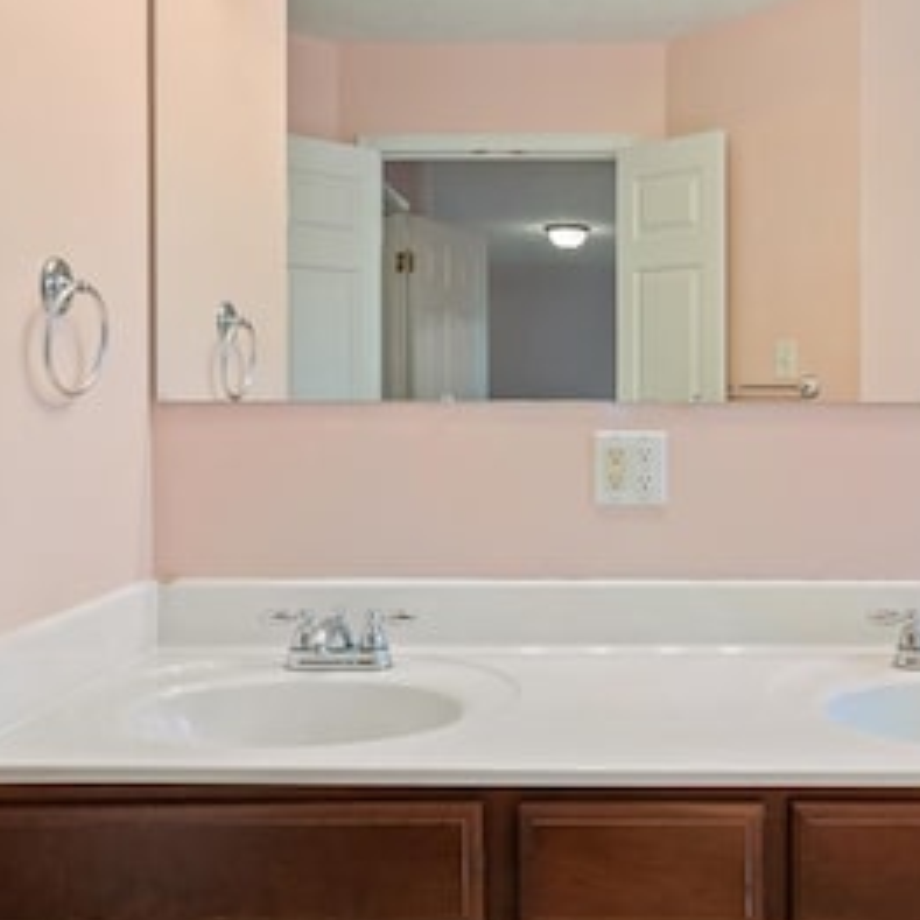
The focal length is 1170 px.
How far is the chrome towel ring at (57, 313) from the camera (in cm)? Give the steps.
Edge pixels: (64, 258), (67, 401)
Physical size ≈ 18.1 cm
Size in pixels = √((67 - 64)² + (401 - 258)²) = 143 px
Depth = focal length × physical size / size in pixels = 1170 × 18.1 / 143 = 148.1 cm
